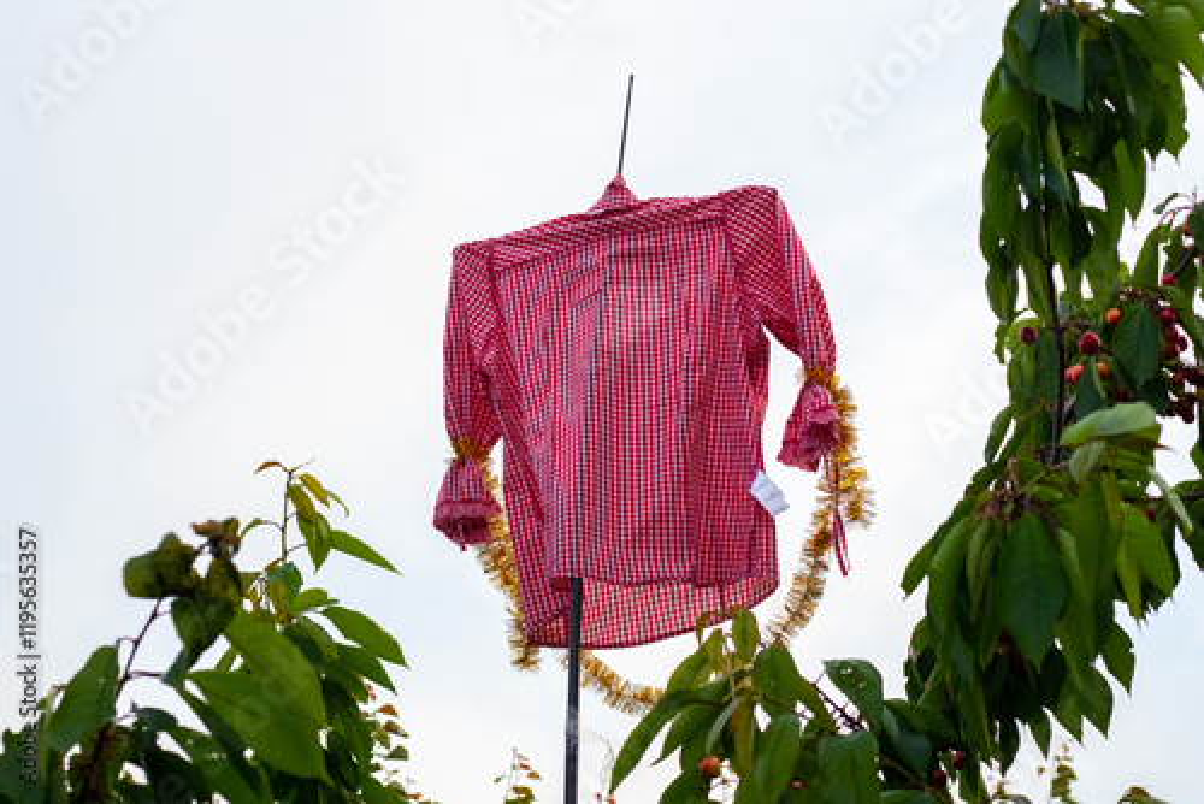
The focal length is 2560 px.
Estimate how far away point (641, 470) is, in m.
3.172
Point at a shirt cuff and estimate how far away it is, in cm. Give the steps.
Location: (465, 504)
Edges: (463, 458), (465, 545)
Size in the image = sqrt((465 - 463)^2 + (545 - 458)^2) = 87 px
Real size ≈ 11.0 cm
Distance = focal length * real size / size in the image = 2560 * 11.0 / 87 = 323.7 cm
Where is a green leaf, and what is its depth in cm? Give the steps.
Location: (1029, 586)
Edges: (1027, 513), (1034, 663)
Size in the image = sqrt((1034 - 1027)^2 + (663 - 513)^2) = 150 px
Real size ≈ 12.9 cm
Distance = focal length * real size / size in the image = 2560 * 12.9 / 150 = 220.2 cm
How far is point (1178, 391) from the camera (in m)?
2.776
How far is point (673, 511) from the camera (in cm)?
314.3
